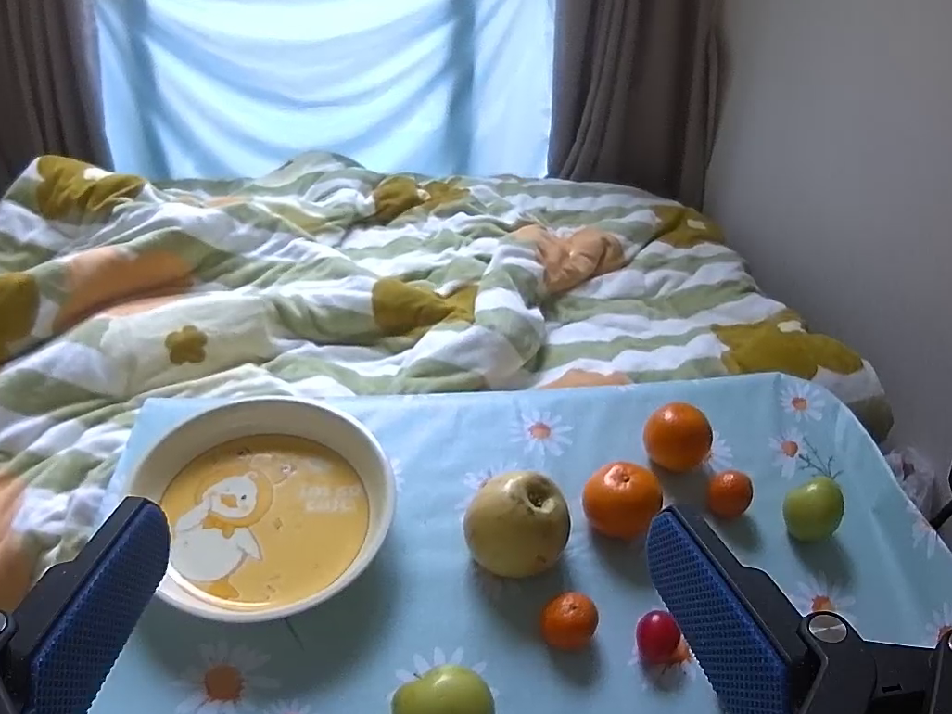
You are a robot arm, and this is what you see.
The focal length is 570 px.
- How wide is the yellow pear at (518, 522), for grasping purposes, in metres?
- Around 0.069 m, I'd say.
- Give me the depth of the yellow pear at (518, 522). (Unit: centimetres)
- It's 33.5 cm away.
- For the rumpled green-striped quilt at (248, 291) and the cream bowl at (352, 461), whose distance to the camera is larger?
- The rumpled green-striped quilt is the farther one.
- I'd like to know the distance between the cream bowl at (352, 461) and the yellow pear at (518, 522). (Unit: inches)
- Straight line: 5.8 in.
